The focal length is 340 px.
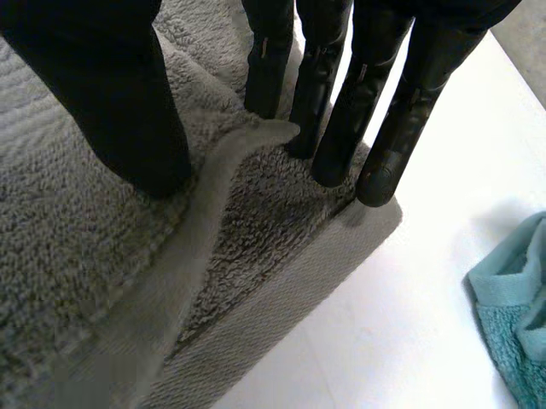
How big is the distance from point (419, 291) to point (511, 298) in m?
0.050

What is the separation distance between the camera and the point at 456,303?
0.186m

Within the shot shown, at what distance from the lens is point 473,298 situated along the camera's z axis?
0.195 metres

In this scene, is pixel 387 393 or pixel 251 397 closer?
pixel 251 397

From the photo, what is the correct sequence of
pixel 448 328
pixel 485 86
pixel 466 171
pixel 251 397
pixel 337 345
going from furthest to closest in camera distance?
pixel 485 86 → pixel 466 171 → pixel 448 328 → pixel 337 345 → pixel 251 397

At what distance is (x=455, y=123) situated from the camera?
0.953 ft

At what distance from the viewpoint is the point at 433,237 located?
203 mm

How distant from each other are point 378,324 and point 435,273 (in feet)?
0.191

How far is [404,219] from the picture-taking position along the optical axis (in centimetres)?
19.6

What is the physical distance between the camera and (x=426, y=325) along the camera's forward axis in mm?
168

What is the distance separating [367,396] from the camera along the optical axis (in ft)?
0.444

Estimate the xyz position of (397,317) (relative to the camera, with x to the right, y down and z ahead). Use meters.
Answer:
(0.061, 0.056, 0.160)

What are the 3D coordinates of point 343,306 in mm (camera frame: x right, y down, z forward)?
(32, 46, 147)

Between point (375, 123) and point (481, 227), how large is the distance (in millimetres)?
107

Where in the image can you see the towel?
(85, 256)

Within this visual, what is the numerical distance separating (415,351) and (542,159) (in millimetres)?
343

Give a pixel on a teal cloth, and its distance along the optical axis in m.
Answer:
[511,324], 0.174 m

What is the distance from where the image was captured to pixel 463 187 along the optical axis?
0.249m

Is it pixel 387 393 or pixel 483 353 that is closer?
pixel 387 393
